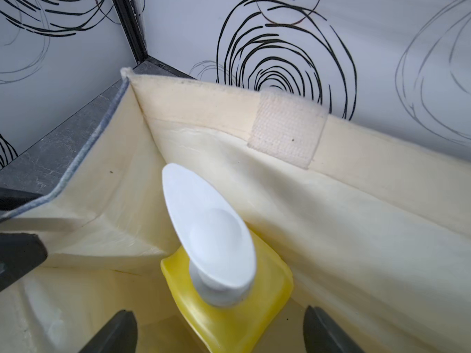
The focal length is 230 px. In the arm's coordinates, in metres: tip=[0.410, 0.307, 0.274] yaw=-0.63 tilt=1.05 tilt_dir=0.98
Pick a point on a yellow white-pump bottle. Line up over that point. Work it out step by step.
Yellow white-pump bottle: pixel (228, 315)
Going straight down, the gripper lands at: (225, 328)
Gap right in the picture ~ 0.002 m
Gap up in the picture ~ 0.006 m
Picture right, in the arm's axes = (cos(yaw), sin(yaw)) = (cos(-0.63), sin(-0.63)) = (0.808, -0.589)
Picture up, in the arm's axes = (-sin(yaw), cos(yaw)) = (0.589, 0.808)
Move = gap right * picture right + gap up * picture up = 0.002 * (0.808, -0.589) + 0.006 * (0.589, 0.808) = (0.005, 0.004) m
New position = tip + move = (0.410, 0.307) + (0.005, 0.004) = (0.415, 0.311) m
Length of the move = sqrt(0.005**2 + 0.004**2) = 0.006 m
Already lined up (within 0.02 m)? 0.006 < 0.02, so yes
